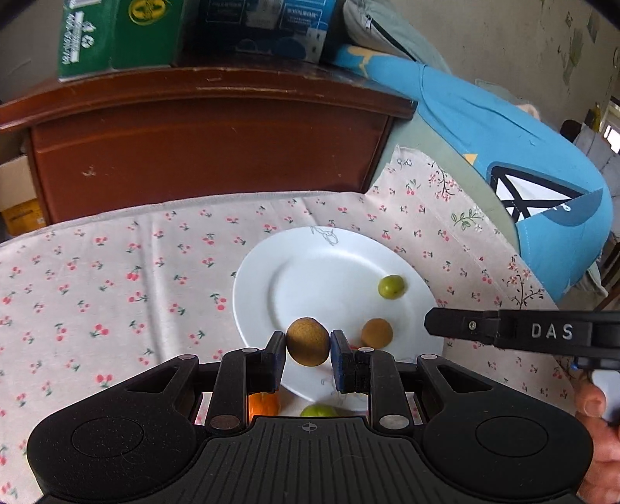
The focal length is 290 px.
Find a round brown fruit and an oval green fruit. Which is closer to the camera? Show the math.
Round brown fruit: at (306, 336), depth ≈ 14.2 cm
Oval green fruit: at (392, 287), depth ≈ 27.6 cm
Comparison: 14.2 < 27.6
Closer: round brown fruit
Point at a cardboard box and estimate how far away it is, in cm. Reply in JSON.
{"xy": [289, 28], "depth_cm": 36.1}
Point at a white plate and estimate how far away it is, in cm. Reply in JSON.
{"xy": [321, 273], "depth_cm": 29.1}
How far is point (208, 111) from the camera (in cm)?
24.0
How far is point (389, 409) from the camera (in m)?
0.066
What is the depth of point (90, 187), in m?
0.229
